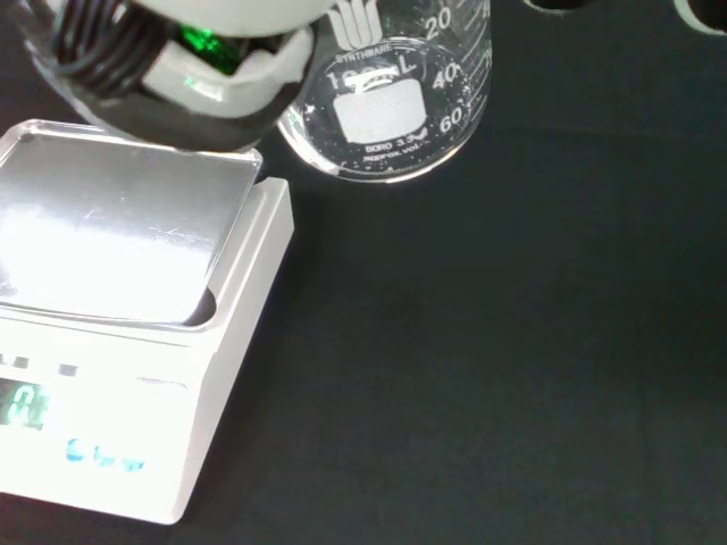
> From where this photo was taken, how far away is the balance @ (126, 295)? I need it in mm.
Approximately 399 millimeters
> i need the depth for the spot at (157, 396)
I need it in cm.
Approximately 37.9 centimeters
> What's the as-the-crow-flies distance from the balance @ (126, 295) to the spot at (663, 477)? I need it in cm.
Approximately 31.9 centimeters
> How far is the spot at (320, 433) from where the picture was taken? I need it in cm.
Approximately 41.5 centimeters
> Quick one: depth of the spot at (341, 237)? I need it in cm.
Approximately 50.9 centimeters
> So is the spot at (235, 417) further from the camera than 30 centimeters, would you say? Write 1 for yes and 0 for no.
1
